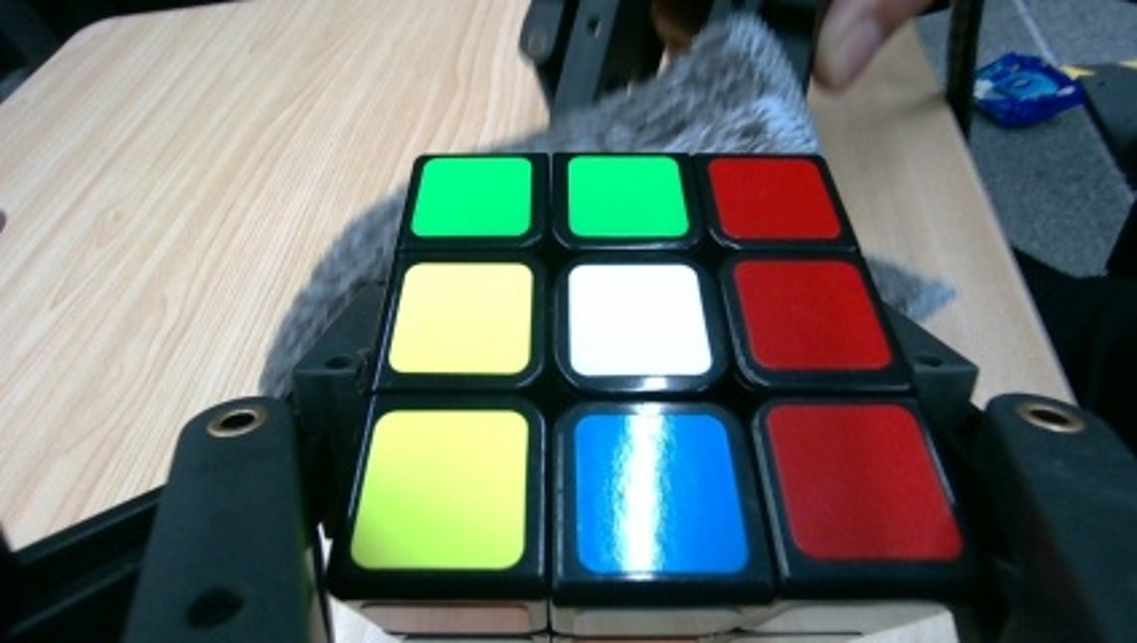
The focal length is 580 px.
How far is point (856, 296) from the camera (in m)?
0.077
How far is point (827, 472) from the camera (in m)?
0.063
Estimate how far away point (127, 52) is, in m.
0.436
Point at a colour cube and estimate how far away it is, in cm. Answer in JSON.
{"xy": [650, 462], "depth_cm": 6.5}
